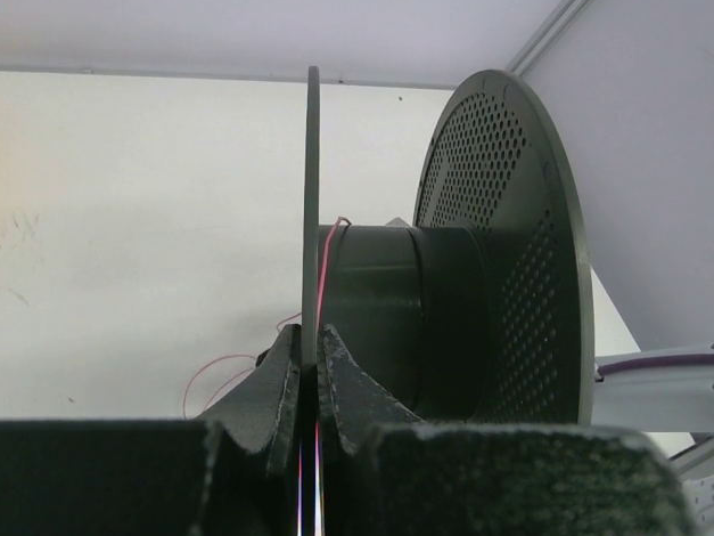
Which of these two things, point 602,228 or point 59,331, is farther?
point 602,228

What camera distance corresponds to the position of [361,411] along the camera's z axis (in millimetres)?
81

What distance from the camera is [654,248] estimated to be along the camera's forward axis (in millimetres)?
815

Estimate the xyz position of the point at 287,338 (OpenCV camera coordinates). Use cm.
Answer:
(-1.8, 1.8, 12.4)

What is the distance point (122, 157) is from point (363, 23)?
16.50 inches

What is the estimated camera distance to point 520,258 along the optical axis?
0.155 metres

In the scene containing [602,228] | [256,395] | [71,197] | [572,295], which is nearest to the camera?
[256,395]

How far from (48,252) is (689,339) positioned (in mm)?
891

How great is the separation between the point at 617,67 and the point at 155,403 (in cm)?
84.2

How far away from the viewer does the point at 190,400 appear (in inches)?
19.36

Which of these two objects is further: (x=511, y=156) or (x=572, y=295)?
(x=511, y=156)

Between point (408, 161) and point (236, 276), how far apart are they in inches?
14.37

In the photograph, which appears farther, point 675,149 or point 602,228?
point 602,228

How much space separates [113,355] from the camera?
0.480 meters

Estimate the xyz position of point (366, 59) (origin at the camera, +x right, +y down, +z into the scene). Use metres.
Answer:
(0.014, -0.345, 0.828)

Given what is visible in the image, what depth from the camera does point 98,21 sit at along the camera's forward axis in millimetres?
603

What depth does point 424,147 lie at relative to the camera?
32.89 inches

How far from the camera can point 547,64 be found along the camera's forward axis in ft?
3.033

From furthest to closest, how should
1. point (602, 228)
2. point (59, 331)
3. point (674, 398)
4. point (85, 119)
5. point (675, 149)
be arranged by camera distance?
point (602, 228) > point (675, 149) > point (85, 119) > point (59, 331) > point (674, 398)

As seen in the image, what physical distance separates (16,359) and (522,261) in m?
0.480

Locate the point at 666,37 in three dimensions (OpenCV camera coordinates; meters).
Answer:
(0.455, -0.340, 0.762)

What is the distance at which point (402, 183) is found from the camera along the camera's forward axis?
30.51 inches

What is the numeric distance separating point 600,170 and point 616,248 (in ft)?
0.439
